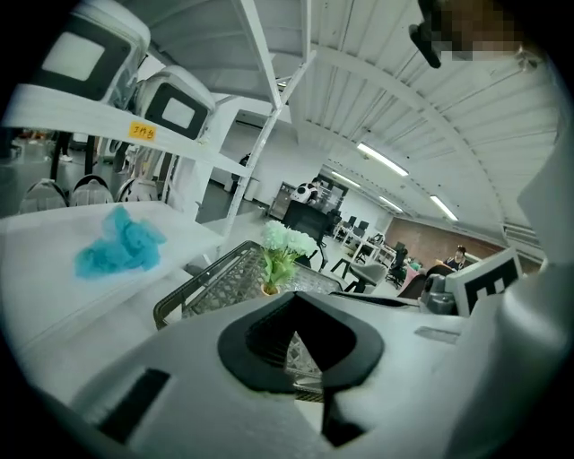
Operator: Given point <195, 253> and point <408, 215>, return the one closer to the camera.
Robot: point <195, 253>
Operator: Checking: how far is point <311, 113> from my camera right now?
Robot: 8.2 ft
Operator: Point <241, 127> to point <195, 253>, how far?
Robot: 16.1 ft
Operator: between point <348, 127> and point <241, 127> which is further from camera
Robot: point <241, 127>
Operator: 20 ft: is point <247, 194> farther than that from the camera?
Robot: no
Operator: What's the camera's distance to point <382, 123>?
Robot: 5.8 ft
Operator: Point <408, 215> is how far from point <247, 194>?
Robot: 19.7 ft
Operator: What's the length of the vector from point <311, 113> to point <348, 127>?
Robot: 2.9 ft
